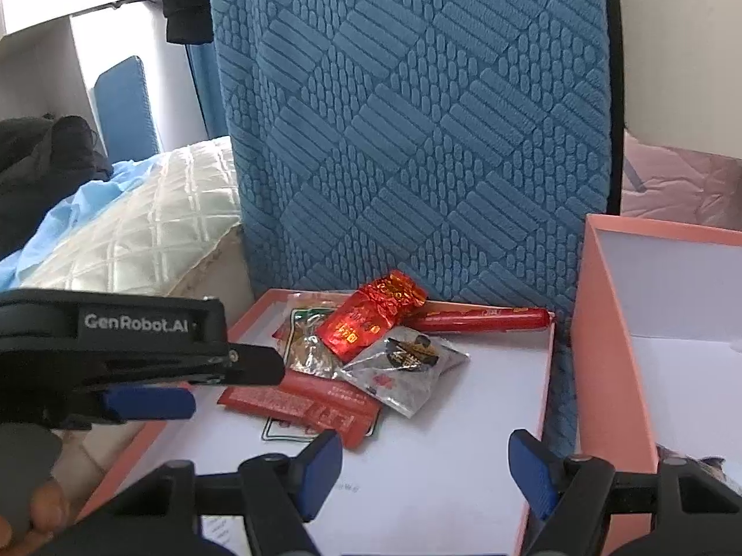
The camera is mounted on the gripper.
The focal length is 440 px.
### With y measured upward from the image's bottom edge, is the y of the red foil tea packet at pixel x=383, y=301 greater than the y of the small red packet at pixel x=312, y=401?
yes

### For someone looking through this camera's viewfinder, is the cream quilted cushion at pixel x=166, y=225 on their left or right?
left

